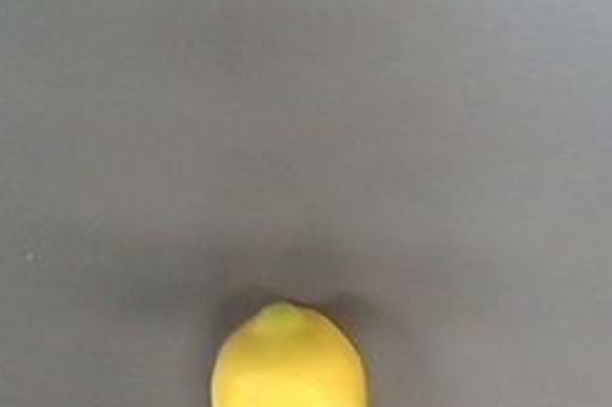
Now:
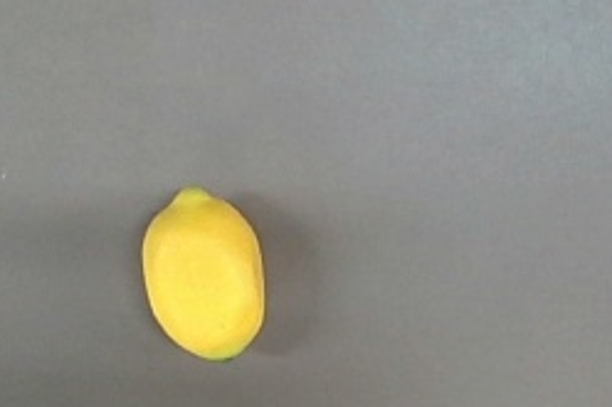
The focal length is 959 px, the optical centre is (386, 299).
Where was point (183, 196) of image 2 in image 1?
[267, 317]
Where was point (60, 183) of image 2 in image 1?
[104, 271]
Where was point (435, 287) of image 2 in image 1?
out of view
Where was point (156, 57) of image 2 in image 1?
[233, 117]
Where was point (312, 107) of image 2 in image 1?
[441, 191]
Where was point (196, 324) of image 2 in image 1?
out of view
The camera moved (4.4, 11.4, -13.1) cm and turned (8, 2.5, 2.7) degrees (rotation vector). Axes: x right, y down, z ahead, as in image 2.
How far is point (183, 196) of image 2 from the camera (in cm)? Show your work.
In image 1: (267, 317)
Lens distortion: small
Corrected for the turn = (267, 317) rotated by (-8, -2.5, -2.7) degrees = (227, 459)
Shift in y = 459 - 196 = 263 px
Pixels from centre = 459 - 299 = 160 px
Depth = (focal length * move down - pixels from centre * move ahead) / shift = (959 * 11.4 - 160 * (-13.1)) / 263 = (10932.6 - (-2096)) / 263 = 13028.6 / 263 = 49.5 cm
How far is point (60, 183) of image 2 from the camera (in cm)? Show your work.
In image 1: (104, 271)
Lens distortion: small
Corrected for the turn = (104, 271) rotated by (-8, -2.5, -2.7) degrees = (58, 421)
Shift in y = 421 - 183 = 238 px
Pixels from centre = 421 - 299 = 122 px
Depth = (focal length * move down - pixels from centre * move ahead) / shift = (959 * 11.4 - 122 * (-13.1)) / 238 = (10932.6 - (-1598.2)) / 238 = 12530.8 / 238 = 52.7 cm
